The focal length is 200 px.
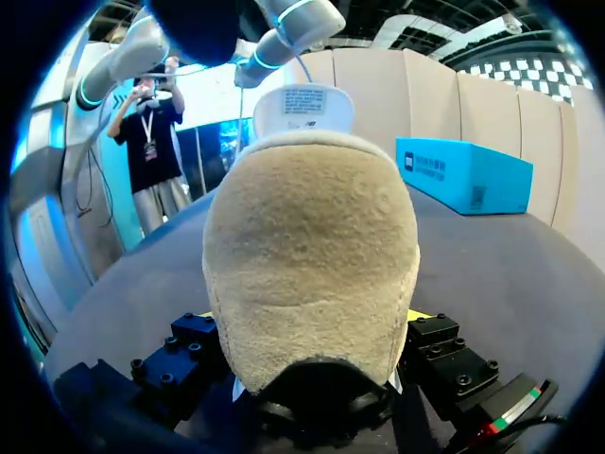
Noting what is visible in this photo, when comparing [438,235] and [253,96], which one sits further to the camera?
[253,96]

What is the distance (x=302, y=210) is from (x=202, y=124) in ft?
6.113

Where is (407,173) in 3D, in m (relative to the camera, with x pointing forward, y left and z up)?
(0.529, -0.273, 0.176)

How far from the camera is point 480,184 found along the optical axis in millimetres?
282

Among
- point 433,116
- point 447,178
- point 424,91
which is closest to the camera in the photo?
point 447,178

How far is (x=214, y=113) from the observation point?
52.33 inches

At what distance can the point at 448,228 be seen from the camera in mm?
266

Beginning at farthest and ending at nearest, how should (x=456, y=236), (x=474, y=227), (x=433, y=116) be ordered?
1. (x=433, y=116)
2. (x=474, y=227)
3. (x=456, y=236)

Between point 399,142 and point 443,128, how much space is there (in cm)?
156.6

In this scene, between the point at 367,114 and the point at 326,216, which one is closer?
the point at 326,216

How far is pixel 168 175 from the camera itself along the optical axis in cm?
98.6

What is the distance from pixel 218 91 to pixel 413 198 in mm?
1771

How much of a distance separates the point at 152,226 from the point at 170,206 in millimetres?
186

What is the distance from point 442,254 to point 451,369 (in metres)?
0.194

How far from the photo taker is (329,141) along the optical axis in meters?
0.055

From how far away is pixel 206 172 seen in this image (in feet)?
5.669

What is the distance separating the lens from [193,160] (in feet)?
5.039

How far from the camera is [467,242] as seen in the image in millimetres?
224

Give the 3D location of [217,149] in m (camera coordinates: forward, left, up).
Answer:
(1.841, 1.066, 0.898)

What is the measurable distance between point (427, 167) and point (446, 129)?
1745 mm

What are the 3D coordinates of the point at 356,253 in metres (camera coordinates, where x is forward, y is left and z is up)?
(0.056, -0.012, -0.006)

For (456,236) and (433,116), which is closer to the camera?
(456,236)

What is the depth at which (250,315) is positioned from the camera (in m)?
0.056
